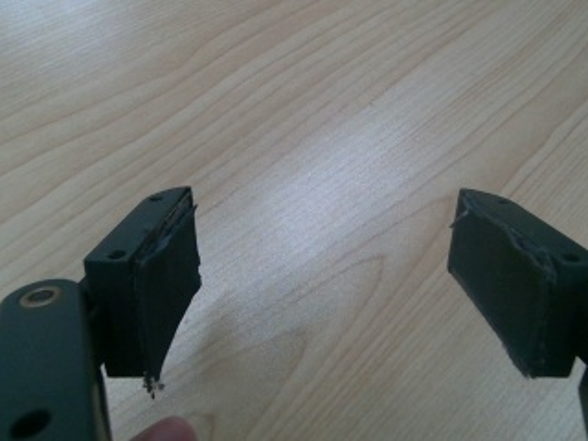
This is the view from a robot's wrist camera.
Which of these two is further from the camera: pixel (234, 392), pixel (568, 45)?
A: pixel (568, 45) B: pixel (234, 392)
A: pixel (568, 45)
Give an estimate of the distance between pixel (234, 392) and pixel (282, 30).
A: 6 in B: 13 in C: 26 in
A: 6 in
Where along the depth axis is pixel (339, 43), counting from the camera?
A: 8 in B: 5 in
A: 8 in
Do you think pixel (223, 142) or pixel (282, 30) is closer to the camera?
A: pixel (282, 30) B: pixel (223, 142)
B: pixel (223, 142)
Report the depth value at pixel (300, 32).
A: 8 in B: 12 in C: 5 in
A: 8 in
